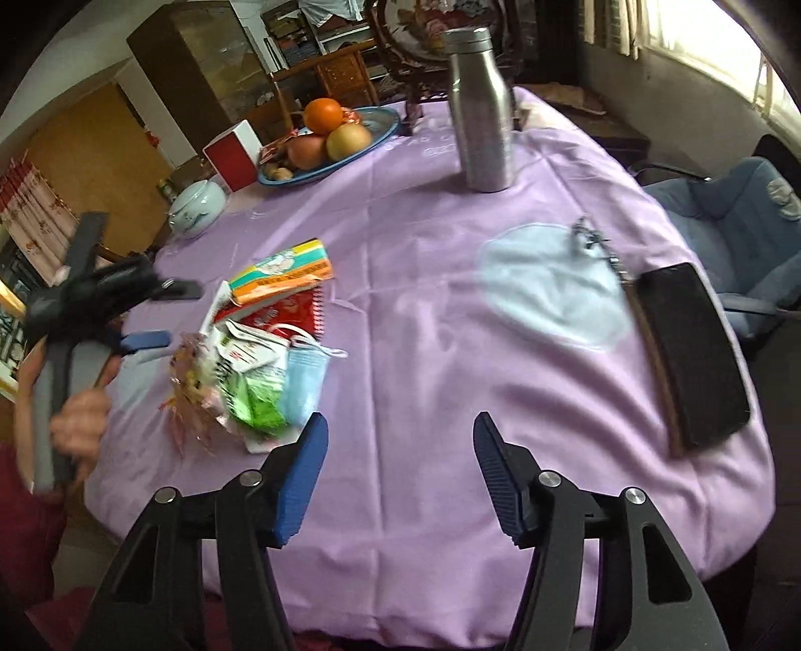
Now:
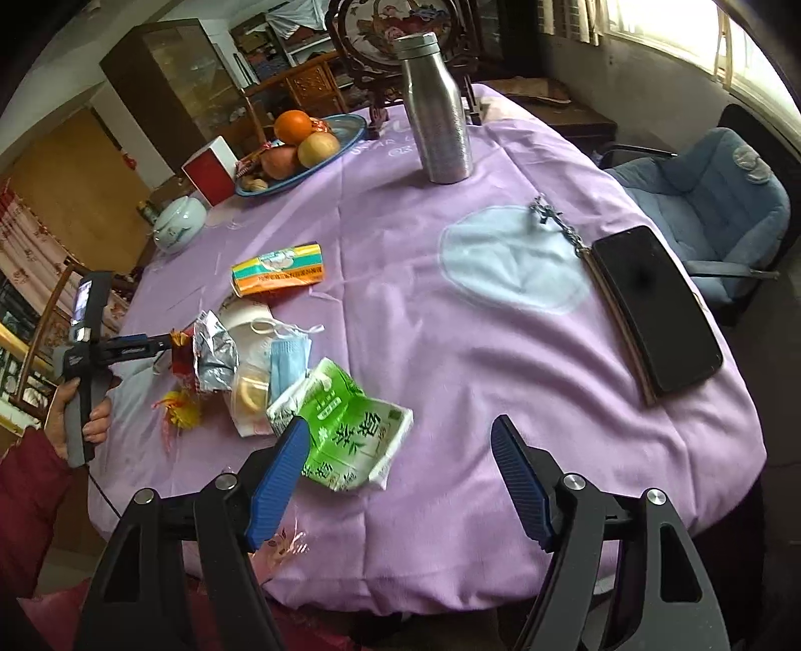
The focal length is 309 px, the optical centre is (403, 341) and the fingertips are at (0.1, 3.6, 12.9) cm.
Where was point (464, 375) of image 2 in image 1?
[497, 412]
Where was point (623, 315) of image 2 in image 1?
[661, 358]
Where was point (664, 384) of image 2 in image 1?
[694, 437]
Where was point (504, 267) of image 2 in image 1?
[545, 293]
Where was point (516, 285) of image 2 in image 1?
[557, 316]
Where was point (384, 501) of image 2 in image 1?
[400, 538]
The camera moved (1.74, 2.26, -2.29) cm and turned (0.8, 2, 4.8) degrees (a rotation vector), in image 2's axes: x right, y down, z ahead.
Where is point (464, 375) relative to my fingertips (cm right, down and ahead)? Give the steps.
In image 1: (497, 412)
Lens distortion: too large to triangulate
Depth ≈ 24.0 cm
Right of the camera = (x - centre x) * depth / focal length = (464 - 403) * 24.0 / 309 = 4.7 cm
Down from the camera = (y - centre y) * depth / focal length = (375 - 341) * 24.0 / 309 = 2.6 cm
From the fingertips = (right, down, depth) - fingertips = (4.7, 2.6, 24.0) - (0.1, 3.6, 12.9) = (4.6, -1.0, 11.1) cm
Between the fingers? no
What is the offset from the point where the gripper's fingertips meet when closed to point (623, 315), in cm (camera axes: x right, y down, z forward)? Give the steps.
In image 1: (661, 358)
Lens distortion: too large to triangulate
Depth ≈ 21.6 cm
Right of the camera ≈ 19.0 cm
Down from the camera ≈ -2.3 cm
From the fingertips = (right, down, depth) - fingertips = (19.0, -2.3, 21.6) - (0.1, 3.6, 12.9) = (18.9, -5.9, 8.7) cm
Between the fingers? no
